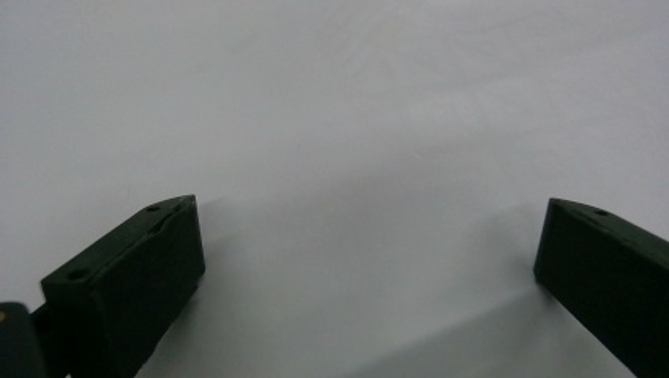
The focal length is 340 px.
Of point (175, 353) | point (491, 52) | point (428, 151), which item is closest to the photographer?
point (175, 353)

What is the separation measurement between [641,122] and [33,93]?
228mm

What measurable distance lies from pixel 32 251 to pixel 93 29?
0.099 m

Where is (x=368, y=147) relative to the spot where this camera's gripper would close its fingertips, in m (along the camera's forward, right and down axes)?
(0.006, 0.002, -0.022)

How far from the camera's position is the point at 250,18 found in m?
0.149

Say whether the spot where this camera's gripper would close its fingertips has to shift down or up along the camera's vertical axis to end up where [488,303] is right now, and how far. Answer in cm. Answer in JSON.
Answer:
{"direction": "down", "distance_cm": 2.5}

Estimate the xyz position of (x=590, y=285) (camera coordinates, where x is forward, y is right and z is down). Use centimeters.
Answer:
(7.1, 5.4, 2.0)

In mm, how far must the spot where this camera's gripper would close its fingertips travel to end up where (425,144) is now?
33

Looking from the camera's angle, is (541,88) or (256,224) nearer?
(256,224)

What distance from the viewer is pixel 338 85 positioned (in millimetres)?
132

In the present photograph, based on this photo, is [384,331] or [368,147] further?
[368,147]

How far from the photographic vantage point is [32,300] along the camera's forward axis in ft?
0.314

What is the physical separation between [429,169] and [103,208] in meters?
0.108

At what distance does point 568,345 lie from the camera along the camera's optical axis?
9.2 cm

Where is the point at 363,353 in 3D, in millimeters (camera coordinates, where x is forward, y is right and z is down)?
(92, 8, 44)

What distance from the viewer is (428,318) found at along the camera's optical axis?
95 millimetres

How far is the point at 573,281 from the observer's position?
75mm

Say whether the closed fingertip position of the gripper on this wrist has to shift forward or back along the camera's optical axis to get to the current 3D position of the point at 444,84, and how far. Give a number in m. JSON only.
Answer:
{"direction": "forward", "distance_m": 0.018}

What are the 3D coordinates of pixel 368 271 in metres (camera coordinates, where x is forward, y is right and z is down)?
(0.101, 0.010, 0.024)

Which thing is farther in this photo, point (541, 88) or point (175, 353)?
point (541, 88)

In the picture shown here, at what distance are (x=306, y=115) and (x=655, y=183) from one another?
0.120m

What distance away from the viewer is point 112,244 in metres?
0.063

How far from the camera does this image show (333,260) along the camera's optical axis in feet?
0.336

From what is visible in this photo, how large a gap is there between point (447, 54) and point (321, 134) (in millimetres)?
64

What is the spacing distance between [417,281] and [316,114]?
0.223ft

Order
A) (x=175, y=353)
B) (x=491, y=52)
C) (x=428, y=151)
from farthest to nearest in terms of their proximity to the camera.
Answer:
(x=491, y=52), (x=428, y=151), (x=175, y=353)

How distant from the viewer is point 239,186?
0.113m
